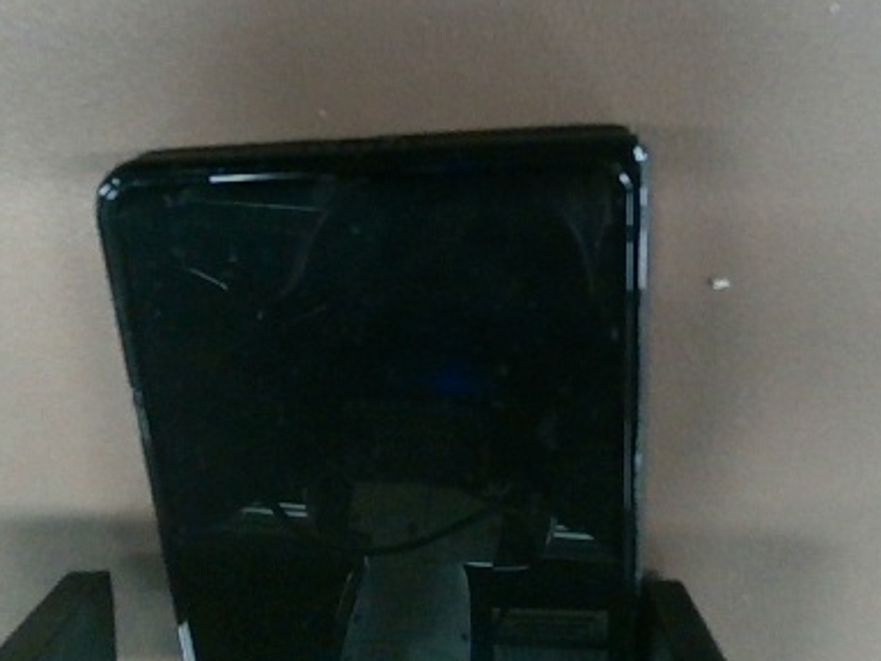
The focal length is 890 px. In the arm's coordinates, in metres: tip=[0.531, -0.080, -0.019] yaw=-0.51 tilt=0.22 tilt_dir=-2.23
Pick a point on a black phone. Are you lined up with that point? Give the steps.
Black phone: pixel (381, 331)
Where the gripper would land: (383, 599)
Offset right in the picture ≈ 0.005 m
Offset up in the picture ≈ 0.065 m
Picture right, in the arm's axes = (cos(yaw), sin(yaw)) = (cos(-0.51), sin(-0.51)) = (0.873, -0.488)
Picture up, in the arm's axes = (-sin(yaw), cos(yaw)) = (0.488, 0.873)
Move = offset right * picture right + offset up * picture up = 0.005 * (0.873, -0.488) + 0.065 * (0.488, 0.873) = (0.036, 0.054) m
Target = tip + move = (0.531, -0.080) + (0.036, 0.054) = (0.567, -0.026) m
Length of the move = sqrt(0.036^2 + 0.054^2) = 0.065 m
Lined up (within 0.02 m)? 0.065 >= 0.02, so no
